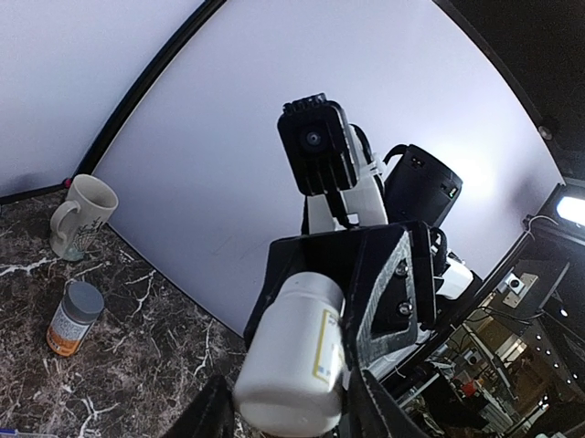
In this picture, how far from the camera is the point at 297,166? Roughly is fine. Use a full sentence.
The point at 297,166 is at a depth of 0.17 m.
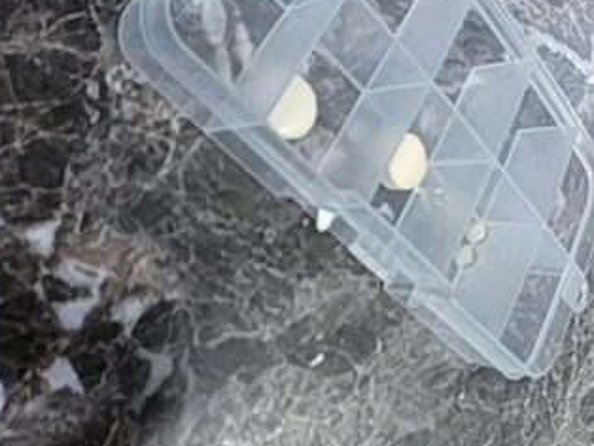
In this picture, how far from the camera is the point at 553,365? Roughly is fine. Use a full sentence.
The point at 553,365 is at a depth of 0.19 m.
